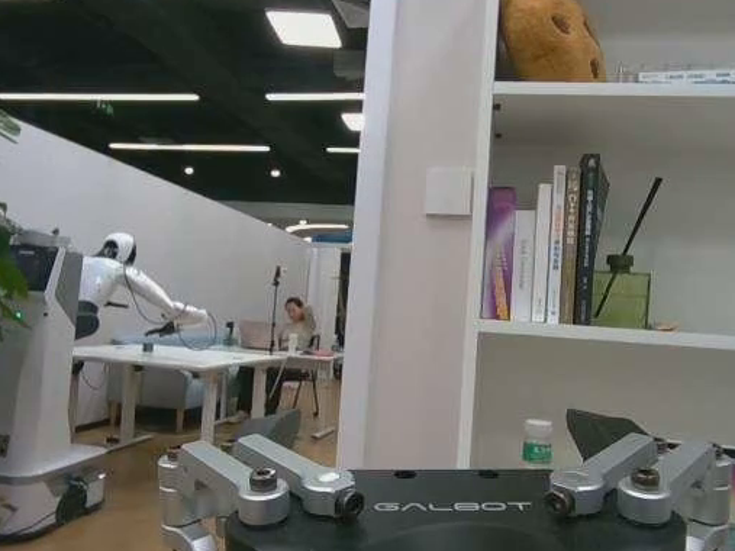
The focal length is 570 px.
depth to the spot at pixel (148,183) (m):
5.06
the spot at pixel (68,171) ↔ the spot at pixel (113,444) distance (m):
1.99
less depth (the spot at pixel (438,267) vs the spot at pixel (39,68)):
spot at pixel (438,267)
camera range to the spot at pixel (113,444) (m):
4.02
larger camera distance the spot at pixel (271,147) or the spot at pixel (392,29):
spot at pixel (271,147)
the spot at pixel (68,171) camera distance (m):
4.27
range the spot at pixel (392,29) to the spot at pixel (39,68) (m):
7.28
